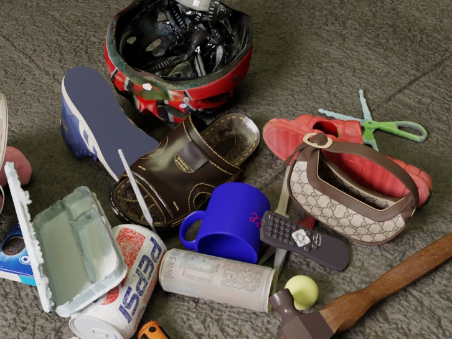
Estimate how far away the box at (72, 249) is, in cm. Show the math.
Opposite edges: (11, 162), (52, 312)
Real size across the view: about 17.5 cm
Apparent size = sqrt((52 - 11)^2 + (312 - 162)^2) = 156 px
Focal length: about 570 px
Depth = focal length * real size / apparent size = 570 * 17.5 / 156 = 63.9 cm
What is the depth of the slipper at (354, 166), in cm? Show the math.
Opposite edges: (264, 126), (432, 183)
Real size across the view: about 24.3 cm
Apparent size = sqrt((432 - 264)^2 + (183 - 126)^2) = 177 px
Depth = focal length * real size / apparent size = 570 * 24.3 / 177 = 78.3 cm
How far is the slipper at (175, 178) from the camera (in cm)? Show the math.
Opposite edges: (120, 220), (251, 119)
Real size across the view: about 22.5 cm
Apparent size = sqrt((251 - 120)^2 + (220 - 119)^2) = 165 px
Depth = focal length * real size / apparent size = 570 * 22.5 / 165 = 77.7 cm
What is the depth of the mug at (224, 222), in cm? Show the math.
Opposite edges: (180, 225), (261, 244)
Real size across the view: about 10.6 cm
Apparent size = sqrt((261 - 180)^2 + (244 - 225)^2) = 83 px
Depth = focal length * real size / apparent size = 570 * 10.6 / 83 = 72.8 cm
